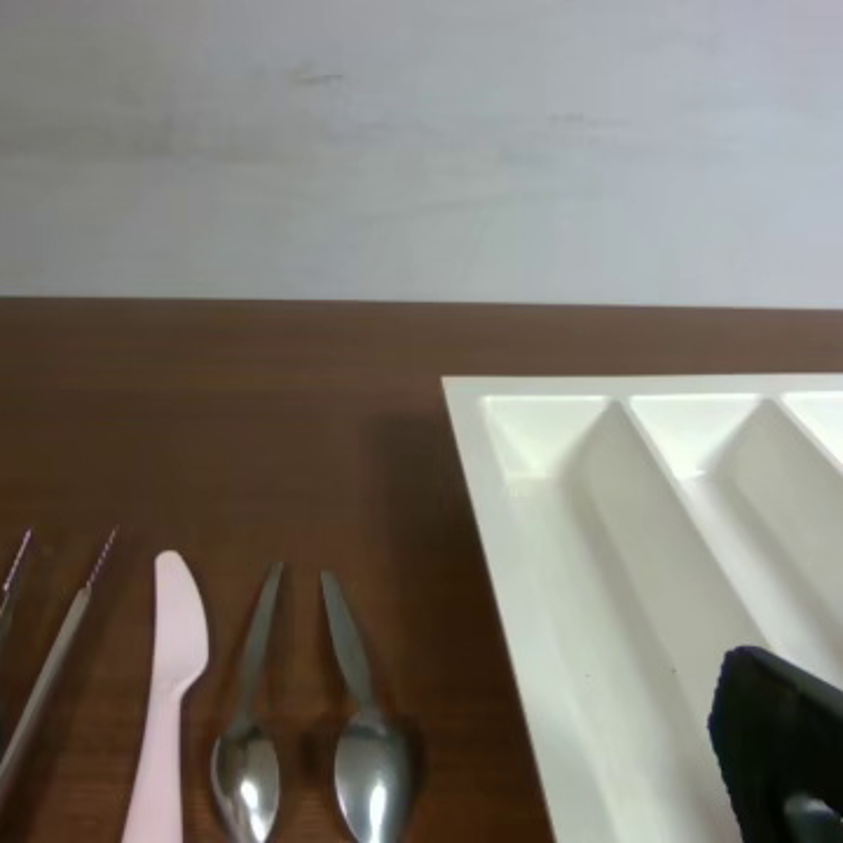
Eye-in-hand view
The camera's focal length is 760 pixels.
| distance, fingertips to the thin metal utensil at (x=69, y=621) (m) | 0.27 |
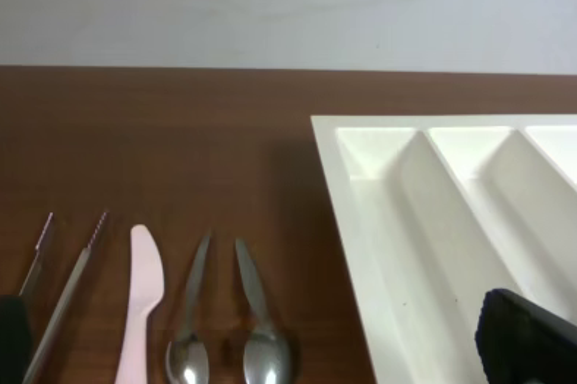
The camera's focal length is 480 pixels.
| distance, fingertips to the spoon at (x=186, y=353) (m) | 0.19 |
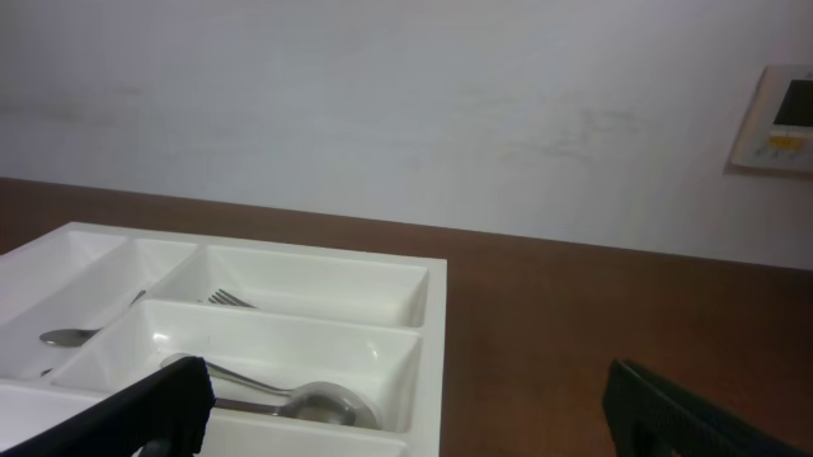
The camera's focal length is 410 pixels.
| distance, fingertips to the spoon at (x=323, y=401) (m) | 0.24 |
